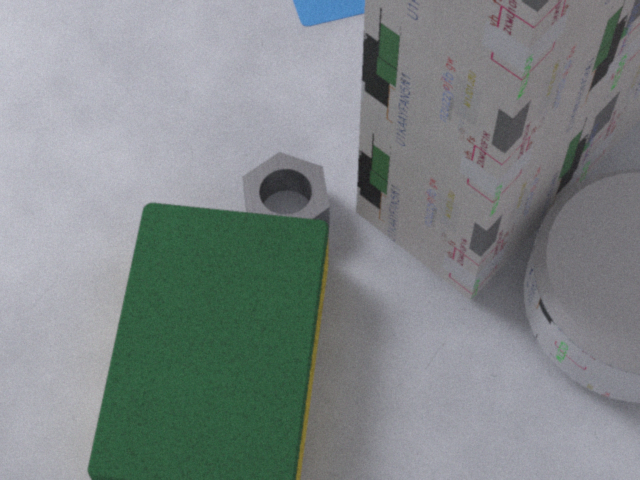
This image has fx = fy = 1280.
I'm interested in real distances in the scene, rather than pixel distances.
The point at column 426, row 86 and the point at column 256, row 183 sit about 5 inches from each other.
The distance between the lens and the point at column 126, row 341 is 18 inches.
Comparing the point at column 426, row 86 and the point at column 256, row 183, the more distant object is the point at column 256, row 183.
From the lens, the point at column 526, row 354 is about 19 inches away.
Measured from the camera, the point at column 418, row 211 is 19 inches away.
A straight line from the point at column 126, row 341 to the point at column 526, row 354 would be 6 inches long.
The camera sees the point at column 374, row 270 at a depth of 20 inches.
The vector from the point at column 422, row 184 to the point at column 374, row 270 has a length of 2 inches.
